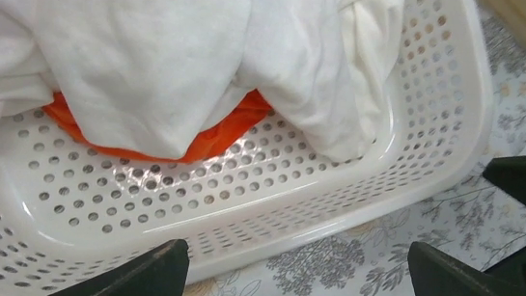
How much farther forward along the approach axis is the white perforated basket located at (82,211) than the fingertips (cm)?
Roughly 7.5 centimetres.
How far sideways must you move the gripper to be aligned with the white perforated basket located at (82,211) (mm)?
146 millimetres to the left or so.
